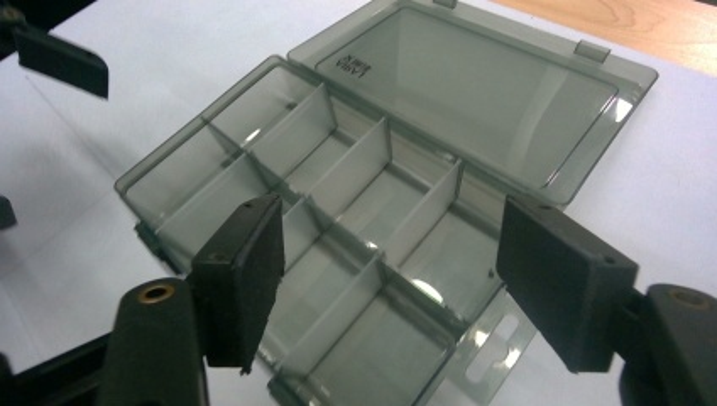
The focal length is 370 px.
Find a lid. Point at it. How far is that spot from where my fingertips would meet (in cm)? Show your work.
Where the fingertips would meet: pixel (386, 224), depth ≈ 11.2 cm
Lid: pixel (521, 97), depth ≈ 24.7 cm
Ahead = object depth − fingertip depth = 24.7 − 11.2 = 13.5 cm
Right of the fingertips ≈ 10.2 cm
Down from the fingertips ≈ -7.8 cm
Total distance = √(ahead² + right² + down²) = √(13.5² + 10.2² + (-7.8)²) = 18.6 cm
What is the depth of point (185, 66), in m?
0.319
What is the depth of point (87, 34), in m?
0.365
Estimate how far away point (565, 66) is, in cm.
25.2
